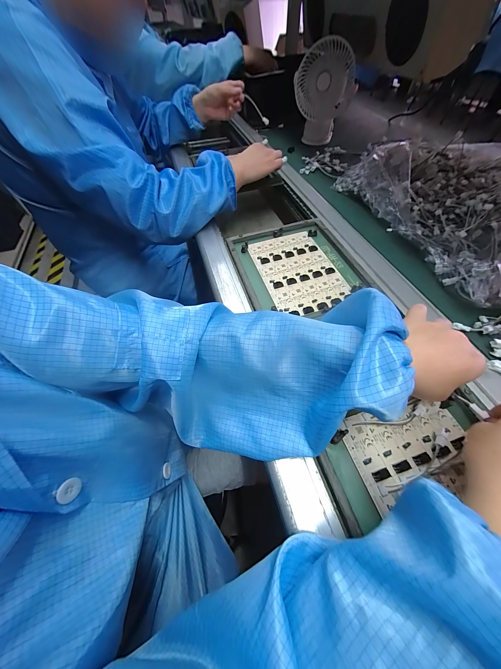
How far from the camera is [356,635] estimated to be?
134 mm

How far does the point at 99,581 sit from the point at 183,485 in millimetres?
205

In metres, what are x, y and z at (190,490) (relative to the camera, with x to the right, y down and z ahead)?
(-0.105, 0.272, 0.387)

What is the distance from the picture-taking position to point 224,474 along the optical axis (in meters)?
0.42

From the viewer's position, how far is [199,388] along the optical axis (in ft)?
0.86

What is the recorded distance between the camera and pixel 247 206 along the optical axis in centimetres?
68.6

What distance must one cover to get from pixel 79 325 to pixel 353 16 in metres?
0.99

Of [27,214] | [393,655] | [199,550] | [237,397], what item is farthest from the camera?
[27,214]

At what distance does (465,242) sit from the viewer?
34.8cm

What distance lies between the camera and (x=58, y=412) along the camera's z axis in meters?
0.19

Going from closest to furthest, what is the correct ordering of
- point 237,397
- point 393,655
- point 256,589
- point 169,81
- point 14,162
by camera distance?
1. point 393,655
2. point 256,589
3. point 237,397
4. point 14,162
5. point 169,81

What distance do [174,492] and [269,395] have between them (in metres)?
0.28

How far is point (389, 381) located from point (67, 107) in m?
0.53

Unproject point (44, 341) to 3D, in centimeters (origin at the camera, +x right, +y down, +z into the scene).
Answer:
(-16.9, 0.6, 18.2)

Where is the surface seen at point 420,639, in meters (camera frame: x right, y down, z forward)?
(0.095, 0.170, 0.124)

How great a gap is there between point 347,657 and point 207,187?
1.834 ft

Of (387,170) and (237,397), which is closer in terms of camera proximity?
(237,397)

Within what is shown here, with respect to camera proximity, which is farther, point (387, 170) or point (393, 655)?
point (387, 170)

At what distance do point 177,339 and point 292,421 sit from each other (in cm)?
14.6

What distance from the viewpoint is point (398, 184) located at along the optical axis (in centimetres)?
46.3

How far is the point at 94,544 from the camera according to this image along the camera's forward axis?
0.20m

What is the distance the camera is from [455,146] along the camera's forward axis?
1.562 feet

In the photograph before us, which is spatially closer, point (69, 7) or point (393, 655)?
point (393, 655)
